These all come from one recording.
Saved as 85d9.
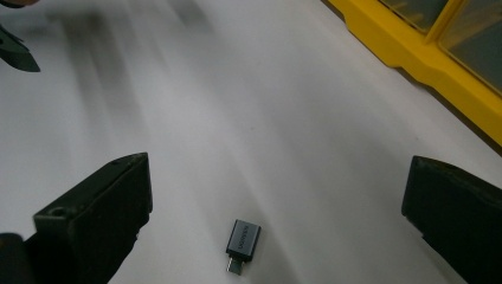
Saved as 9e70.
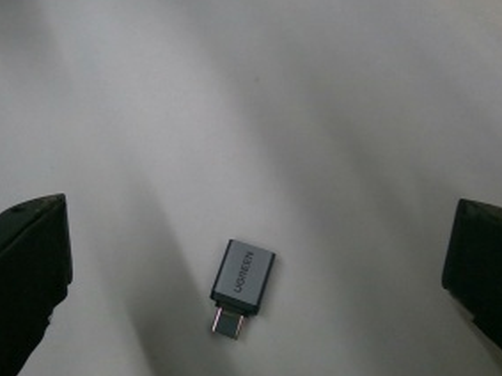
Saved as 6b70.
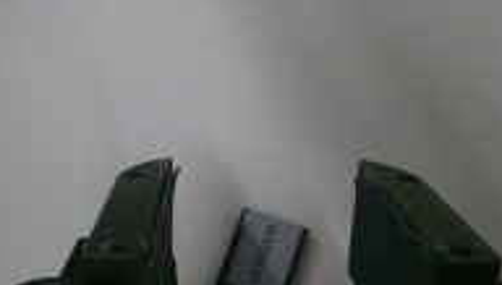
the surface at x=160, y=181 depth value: 3 in.
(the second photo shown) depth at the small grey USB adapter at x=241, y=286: 4 in.
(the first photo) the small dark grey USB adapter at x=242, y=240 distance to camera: 5 in.
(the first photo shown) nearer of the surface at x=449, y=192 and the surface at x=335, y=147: The surface at x=449, y=192.
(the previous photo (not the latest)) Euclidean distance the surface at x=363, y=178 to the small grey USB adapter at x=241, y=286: 2 in.
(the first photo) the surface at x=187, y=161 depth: 7 in.
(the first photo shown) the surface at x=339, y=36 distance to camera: 8 in.
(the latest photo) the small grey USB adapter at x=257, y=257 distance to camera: 4 in.
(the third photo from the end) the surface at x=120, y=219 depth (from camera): 3 in.
